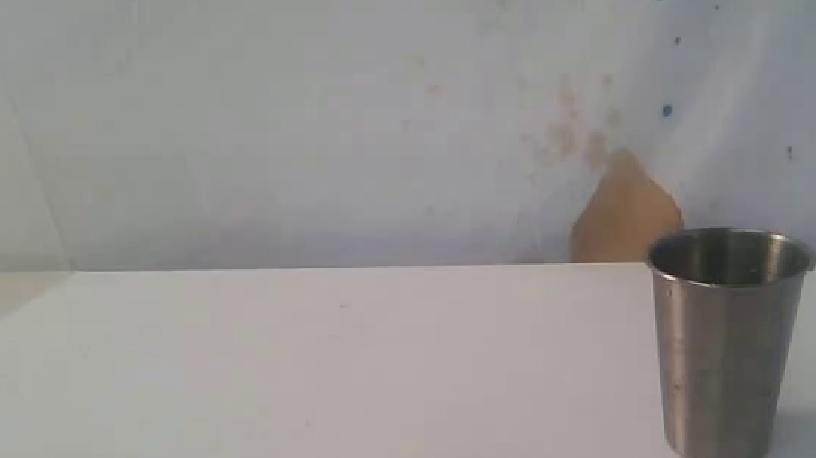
Input: What's the minimum gripper opening that fits around the steel tumbler? A rough figure will do.
Output: approx. 7 cm
Input: what length is the steel tumbler
A rough figure will do.
Output: approx. 14 cm
